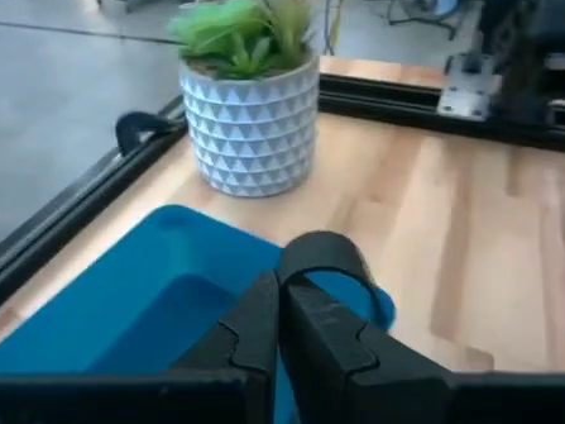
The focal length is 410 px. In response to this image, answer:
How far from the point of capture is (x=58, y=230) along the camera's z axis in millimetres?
362

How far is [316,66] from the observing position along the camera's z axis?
371 millimetres

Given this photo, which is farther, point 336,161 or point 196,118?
point 336,161

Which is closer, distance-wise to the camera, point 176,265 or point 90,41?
point 176,265

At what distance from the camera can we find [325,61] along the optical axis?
2.147 feet

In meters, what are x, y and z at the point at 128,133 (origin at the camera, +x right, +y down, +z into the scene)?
(-0.187, -0.095, 0.481)

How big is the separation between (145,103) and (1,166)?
0.892 m

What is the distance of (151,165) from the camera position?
0.461 meters

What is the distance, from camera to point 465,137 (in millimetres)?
492

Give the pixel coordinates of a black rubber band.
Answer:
(326, 258)

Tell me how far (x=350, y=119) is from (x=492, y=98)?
15.8 cm

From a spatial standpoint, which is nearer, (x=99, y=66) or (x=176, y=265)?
(x=176, y=265)

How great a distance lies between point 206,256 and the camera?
0.327 meters

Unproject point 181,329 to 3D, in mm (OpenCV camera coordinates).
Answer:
(-76, 88, 301)

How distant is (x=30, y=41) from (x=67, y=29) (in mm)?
327

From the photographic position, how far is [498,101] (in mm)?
476

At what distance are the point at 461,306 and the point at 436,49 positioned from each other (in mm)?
3114

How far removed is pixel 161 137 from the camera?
47.8 centimetres
